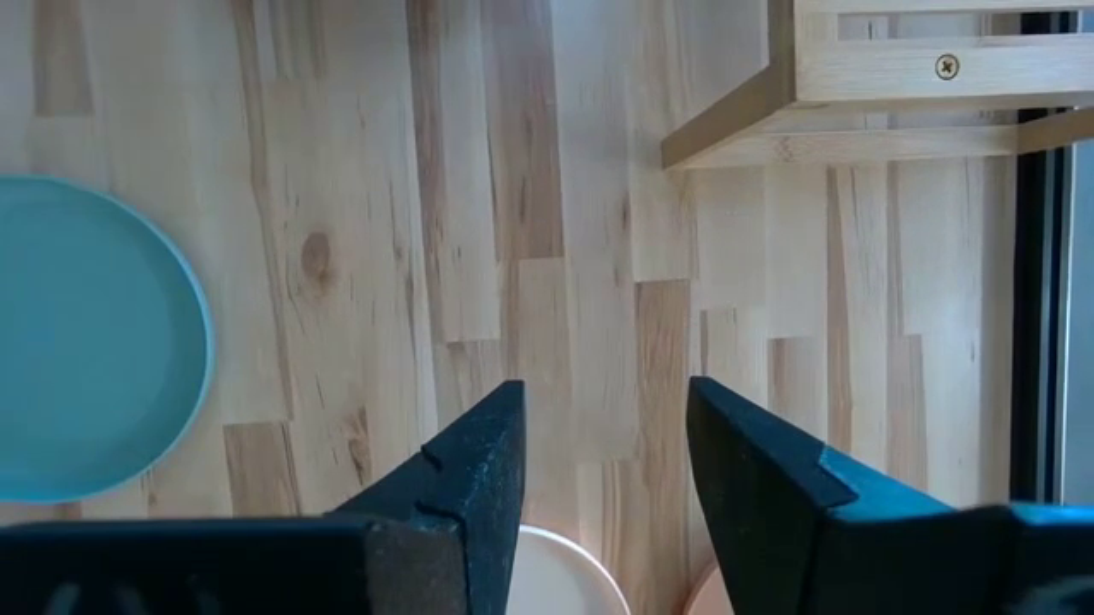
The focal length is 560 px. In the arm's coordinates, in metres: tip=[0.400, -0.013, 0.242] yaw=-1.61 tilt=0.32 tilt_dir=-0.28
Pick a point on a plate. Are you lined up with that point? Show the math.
Plate: pixel (105, 308)
Spot straight below the gripper: (544, 317)
Error right in the picture ≈ -0.264 m
Error up in the picture ≈ 0.007 m
Picture right, in the arm's axes = (cos(yaw), sin(yaw)) = (cos(-1.61), sin(-1.61)) = (-0.039, -0.999)
Picture up, in the arm's axes = (-sin(yaw), cos(yaw)) = (0.999, -0.039)
Move = error right * picture right + error up * picture up = -0.264 * (-0.039, -0.999) + 0.007 * (0.999, -0.039) = (0.017, 0.263) m
Goal = tip + move = (0.400, -0.013) + (0.017, 0.263) = (0.417, 0.250) m
Length of the move = sqrt(0.017^2 + 0.263^2) = 0.264 m
Lined up (within 0.02 m)? 0.264 >= 0.02, so no
